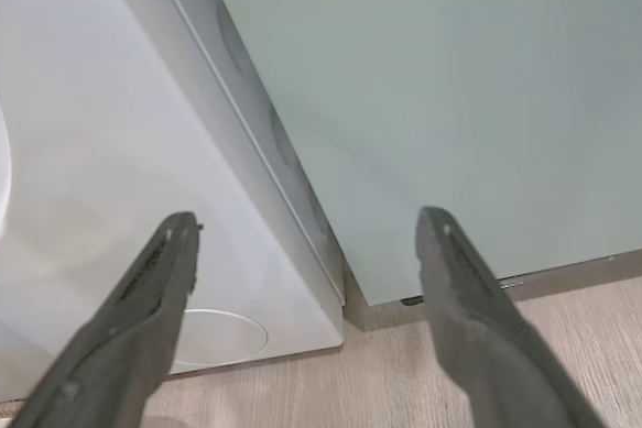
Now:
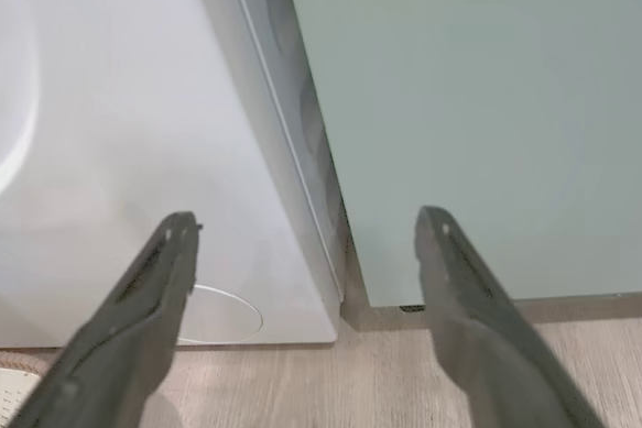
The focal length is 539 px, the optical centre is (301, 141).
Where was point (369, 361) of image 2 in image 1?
[378, 359]
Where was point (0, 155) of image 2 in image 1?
out of view
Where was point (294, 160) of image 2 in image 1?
[269, 174]
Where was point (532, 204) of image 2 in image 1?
[502, 183]
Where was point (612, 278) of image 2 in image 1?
[597, 243]
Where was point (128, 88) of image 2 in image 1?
[96, 131]
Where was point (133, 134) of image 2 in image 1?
[110, 173]
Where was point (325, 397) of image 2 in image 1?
[341, 400]
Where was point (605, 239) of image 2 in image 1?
[580, 206]
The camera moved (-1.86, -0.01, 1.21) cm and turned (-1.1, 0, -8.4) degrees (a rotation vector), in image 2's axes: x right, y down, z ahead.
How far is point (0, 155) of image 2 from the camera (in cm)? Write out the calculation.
Match in image 1: out of view, so can't triangulate
Depth ≈ 34.4 cm
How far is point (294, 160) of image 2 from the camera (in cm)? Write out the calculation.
Match in image 1: (269, 174)
Lens distortion: small
Without the rotation = (269, 174) rotated by (1.1, 0, 8.4) degrees = (265, 159)
Parallax in x = 265 - 294 = -29 px
Pixels from centre = 265 - 301 = -36 px
Depth = (focal length × move right - pixels from centre × move ahead) / parallax = (539 × (-1.86) - (-36) × 1.21) / (-29) = (-1002.54 - (-43.56)) / (-29) = -958.98 / (-29) = 33.1 cm
